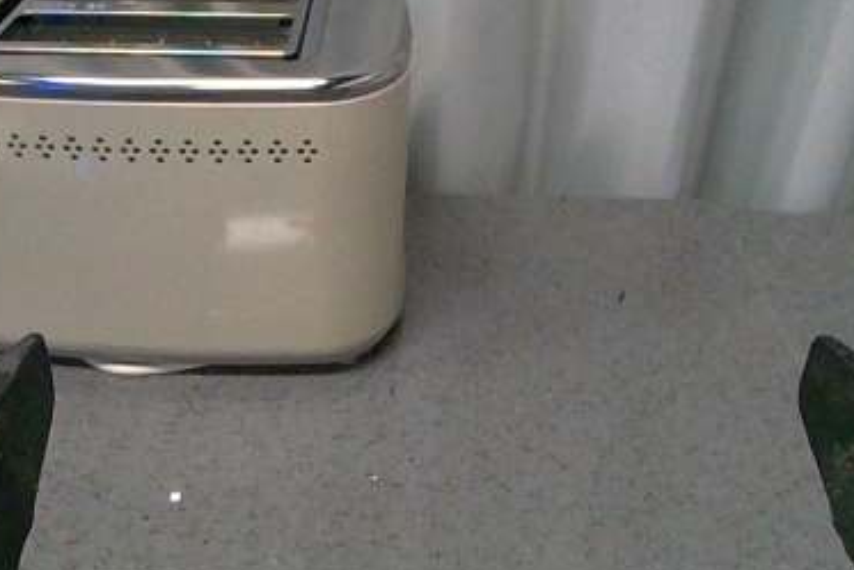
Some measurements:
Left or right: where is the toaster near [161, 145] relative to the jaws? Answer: Left
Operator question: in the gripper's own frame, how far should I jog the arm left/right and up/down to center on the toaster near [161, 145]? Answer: Left by 8.6 centimetres and down by 13.2 centimetres
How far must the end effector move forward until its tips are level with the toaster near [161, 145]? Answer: 28.1 centimetres
